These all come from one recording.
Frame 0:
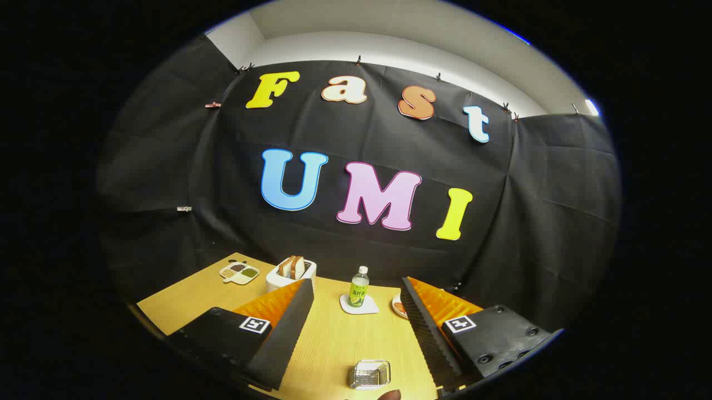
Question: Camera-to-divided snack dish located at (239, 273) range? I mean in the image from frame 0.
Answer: About 26.3 in.

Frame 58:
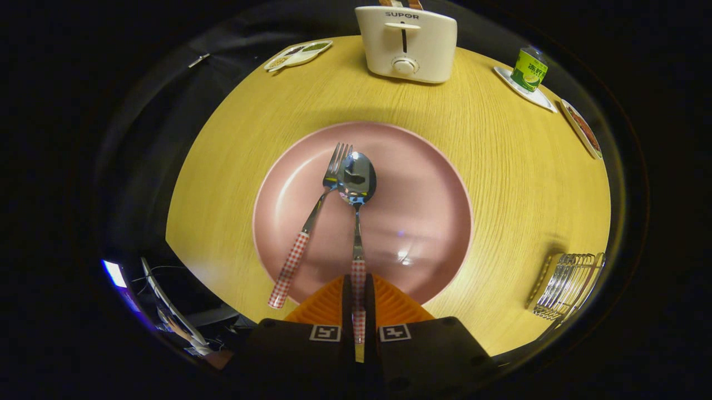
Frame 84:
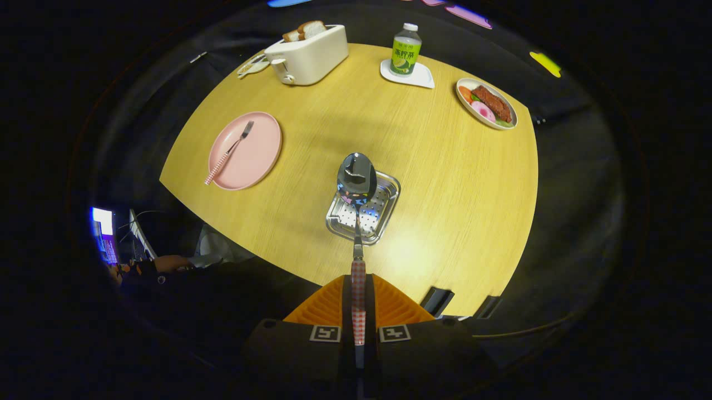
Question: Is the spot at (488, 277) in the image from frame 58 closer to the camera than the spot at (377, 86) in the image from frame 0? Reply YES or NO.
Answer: YES.

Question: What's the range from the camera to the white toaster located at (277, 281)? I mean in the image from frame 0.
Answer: About 19.0 in.

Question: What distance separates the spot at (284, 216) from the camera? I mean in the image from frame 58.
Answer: About 7.3 in.

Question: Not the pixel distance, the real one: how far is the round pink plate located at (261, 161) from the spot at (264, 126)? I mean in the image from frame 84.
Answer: About 4.1 in.

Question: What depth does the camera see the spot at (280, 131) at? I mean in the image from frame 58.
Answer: About 9.0 in.

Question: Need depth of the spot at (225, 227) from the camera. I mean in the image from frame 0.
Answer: About 34.9 in.

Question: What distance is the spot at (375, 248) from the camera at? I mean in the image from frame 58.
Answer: About 6.6 in.

